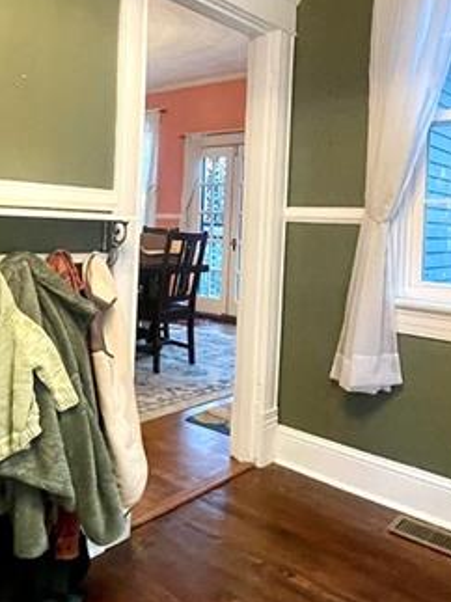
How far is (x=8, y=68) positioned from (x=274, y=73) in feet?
4.67

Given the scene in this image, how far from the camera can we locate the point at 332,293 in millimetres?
2686

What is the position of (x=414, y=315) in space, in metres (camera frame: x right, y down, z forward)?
(0.78, 0.03, 2.46)

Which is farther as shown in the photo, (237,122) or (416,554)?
(237,122)

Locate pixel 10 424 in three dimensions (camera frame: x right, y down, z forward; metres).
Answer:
(-0.52, 0.28, 1.44)

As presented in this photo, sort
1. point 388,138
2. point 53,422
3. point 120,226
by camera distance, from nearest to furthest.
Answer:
point 53,422, point 120,226, point 388,138

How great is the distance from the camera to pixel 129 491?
1773mm

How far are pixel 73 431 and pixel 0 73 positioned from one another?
102cm

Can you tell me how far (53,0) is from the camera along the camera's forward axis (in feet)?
5.38

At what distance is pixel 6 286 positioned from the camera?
1505mm

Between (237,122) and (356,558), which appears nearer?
(356,558)

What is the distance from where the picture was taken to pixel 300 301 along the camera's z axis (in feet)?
9.22

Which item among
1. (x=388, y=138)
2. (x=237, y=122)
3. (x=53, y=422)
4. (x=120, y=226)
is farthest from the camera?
(x=237, y=122)

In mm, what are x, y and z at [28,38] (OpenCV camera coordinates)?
(-586, -790, 1602)

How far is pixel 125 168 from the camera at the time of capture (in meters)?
1.94

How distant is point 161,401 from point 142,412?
0.74 ft

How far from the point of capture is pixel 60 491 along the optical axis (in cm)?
150

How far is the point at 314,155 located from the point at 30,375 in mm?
1769

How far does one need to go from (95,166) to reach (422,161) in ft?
4.52

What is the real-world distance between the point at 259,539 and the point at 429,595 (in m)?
0.57

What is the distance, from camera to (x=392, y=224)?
95.5 inches

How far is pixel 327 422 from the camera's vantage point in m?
2.75

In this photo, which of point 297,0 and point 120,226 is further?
point 297,0
